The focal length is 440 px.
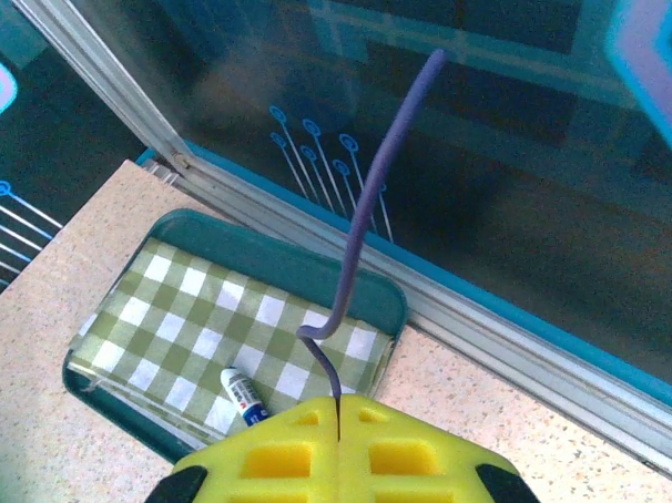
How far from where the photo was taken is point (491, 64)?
0.184m

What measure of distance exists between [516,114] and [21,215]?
1.789 ft

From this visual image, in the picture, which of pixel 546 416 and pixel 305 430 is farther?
pixel 546 416

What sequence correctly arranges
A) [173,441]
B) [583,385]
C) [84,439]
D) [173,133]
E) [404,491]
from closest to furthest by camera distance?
1. [404,491]
2. [583,385]
3. [173,441]
4. [84,439]
5. [173,133]

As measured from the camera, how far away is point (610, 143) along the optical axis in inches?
7.07

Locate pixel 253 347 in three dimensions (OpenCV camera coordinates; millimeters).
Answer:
(-76, 88, 395)

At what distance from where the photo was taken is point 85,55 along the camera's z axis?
47.0 centimetres

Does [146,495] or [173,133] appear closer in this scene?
[146,495]

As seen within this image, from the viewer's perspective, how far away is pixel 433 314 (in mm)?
397

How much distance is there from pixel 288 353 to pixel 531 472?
0.685 feet

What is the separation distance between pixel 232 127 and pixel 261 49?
6.57 inches

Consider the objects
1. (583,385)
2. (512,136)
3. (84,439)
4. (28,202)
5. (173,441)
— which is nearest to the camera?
(512,136)

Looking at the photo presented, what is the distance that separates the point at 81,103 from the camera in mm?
506

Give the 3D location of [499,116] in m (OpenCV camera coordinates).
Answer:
(0.077, -0.064, 0.206)

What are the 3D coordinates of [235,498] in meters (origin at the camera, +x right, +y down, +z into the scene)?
(-0.013, 0.033, 0.057)

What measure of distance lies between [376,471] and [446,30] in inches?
6.97

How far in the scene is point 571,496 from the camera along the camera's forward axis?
29.3 cm

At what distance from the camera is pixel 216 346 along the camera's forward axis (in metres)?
0.404

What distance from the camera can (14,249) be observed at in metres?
0.513

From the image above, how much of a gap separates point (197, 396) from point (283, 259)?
147 mm

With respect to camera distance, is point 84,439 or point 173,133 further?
point 173,133

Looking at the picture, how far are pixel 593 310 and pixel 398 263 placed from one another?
7.02 inches

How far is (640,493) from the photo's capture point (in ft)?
0.935
